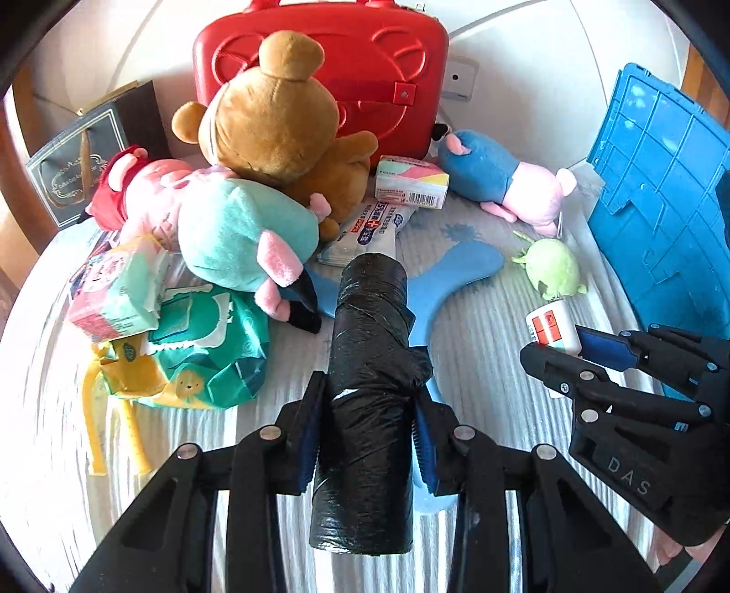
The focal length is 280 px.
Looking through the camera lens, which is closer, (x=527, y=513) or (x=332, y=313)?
(x=527, y=513)

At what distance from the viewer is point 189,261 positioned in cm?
16.0

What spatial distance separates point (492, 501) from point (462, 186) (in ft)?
1.11

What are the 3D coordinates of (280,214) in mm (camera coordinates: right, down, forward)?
(-56, -64, 176)

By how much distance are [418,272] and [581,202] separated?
1.356 feet

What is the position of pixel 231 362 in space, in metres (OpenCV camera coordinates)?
(-0.090, 0.036, 0.173)

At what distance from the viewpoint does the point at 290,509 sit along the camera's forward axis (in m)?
0.14

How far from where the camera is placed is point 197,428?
0.535ft

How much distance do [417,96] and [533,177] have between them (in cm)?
16.3

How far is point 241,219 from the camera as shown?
15.6cm

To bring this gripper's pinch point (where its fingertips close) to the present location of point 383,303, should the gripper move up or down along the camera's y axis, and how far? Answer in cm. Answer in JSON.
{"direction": "up", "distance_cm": 3.7}

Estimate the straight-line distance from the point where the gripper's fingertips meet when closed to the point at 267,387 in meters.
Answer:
0.09

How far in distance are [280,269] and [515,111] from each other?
538 mm

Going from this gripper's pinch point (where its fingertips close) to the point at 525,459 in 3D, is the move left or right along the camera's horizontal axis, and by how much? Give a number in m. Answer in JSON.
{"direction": "right", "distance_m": 0.048}

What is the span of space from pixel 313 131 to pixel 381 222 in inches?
4.29

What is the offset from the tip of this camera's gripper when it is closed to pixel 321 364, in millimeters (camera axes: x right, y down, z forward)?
(-31, 5, 70)

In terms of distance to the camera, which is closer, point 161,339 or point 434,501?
point 434,501

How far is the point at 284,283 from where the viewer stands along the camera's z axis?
182mm

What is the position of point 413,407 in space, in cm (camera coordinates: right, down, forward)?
(1.8, 3.5, 9.6)

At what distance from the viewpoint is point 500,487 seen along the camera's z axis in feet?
0.17

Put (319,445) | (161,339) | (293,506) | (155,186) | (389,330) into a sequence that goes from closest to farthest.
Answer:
(319,445)
(389,330)
(293,506)
(161,339)
(155,186)

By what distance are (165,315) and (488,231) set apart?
13.29 inches

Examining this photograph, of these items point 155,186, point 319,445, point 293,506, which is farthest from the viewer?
point 155,186

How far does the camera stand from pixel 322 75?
208mm

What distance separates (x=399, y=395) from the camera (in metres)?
0.10

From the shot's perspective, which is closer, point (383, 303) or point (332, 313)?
point (383, 303)

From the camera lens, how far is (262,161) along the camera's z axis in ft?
0.57
